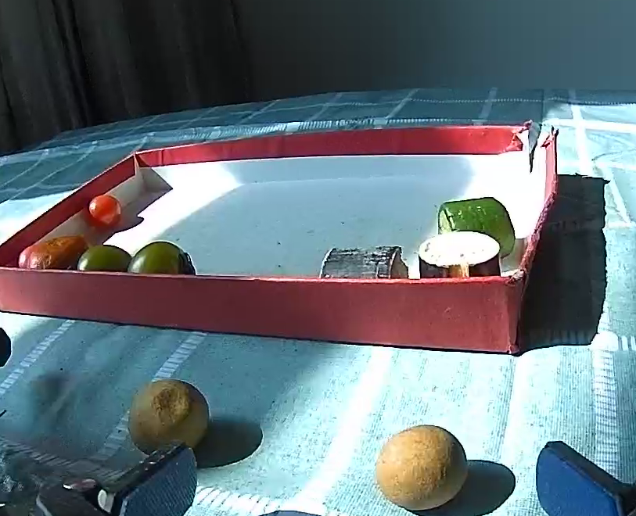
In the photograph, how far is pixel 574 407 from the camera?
18.7 cm

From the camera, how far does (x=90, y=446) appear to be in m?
0.215

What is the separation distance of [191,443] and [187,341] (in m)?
0.082

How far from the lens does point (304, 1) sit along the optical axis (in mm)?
1297

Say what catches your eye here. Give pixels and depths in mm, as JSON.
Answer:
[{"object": "red tray", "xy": [256, 309], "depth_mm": 255}]

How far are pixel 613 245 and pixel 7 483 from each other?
0.304 metres

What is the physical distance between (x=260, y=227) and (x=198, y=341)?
4.65 inches

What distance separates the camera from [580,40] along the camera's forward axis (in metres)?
0.993

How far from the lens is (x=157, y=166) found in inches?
18.68

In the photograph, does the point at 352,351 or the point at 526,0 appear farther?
the point at 526,0

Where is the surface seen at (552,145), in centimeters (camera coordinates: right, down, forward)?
(14.2, -7.2, 33.6)

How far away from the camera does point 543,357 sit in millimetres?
215

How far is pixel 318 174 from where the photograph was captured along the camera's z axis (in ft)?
1.394

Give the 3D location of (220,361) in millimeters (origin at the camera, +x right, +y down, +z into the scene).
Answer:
(-43, 45, 254)

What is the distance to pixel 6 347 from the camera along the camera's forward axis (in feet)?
0.796

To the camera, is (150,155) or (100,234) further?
(150,155)

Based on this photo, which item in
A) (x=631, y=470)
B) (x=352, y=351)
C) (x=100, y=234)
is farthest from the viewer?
(x=100, y=234)

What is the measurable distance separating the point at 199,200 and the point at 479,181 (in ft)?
0.666
